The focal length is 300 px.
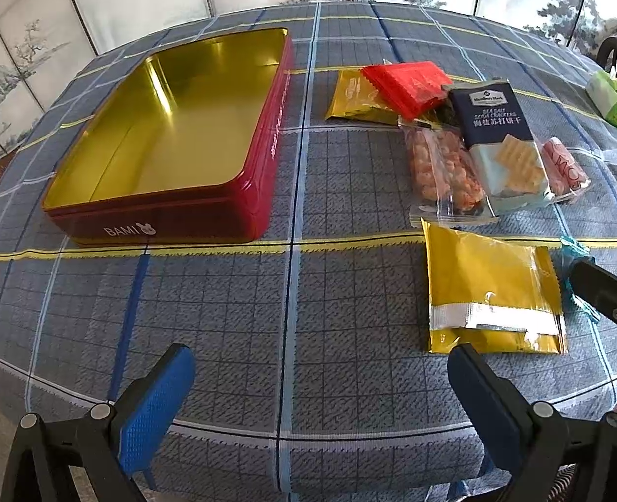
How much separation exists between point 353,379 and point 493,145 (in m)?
0.18

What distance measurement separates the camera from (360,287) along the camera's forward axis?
0.530ft

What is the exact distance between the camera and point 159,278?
0.18 m

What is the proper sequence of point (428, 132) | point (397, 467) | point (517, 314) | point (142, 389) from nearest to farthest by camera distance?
point (142, 389), point (397, 467), point (517, 314), point (428, 132)

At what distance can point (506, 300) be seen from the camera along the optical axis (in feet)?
0.43

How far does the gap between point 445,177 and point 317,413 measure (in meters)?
0.15

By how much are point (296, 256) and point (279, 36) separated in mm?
246

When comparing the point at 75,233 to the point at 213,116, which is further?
the point at 213,116

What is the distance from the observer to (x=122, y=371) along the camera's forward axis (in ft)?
0.48

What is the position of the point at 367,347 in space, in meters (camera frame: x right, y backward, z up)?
(0.029, -0.143, -0.048)

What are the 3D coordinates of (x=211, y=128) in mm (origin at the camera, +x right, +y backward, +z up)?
(-88, -248, 111)

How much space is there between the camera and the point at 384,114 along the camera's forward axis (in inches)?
8.80

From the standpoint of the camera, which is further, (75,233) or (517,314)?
(75,233)

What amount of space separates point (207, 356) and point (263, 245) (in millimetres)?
73

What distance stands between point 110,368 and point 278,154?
188mm

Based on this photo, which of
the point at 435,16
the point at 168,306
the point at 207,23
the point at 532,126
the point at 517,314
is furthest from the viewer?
the point at 207,23

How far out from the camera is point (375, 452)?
11.2cm

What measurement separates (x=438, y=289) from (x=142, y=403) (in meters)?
0.13

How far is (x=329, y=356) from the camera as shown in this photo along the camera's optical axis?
14.3 cm

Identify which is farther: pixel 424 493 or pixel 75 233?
pixel 75 233

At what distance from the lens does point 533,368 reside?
0.406 feet

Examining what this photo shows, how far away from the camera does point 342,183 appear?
0.659 ft

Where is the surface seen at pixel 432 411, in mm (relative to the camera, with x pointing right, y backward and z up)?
(58, -118, -75)
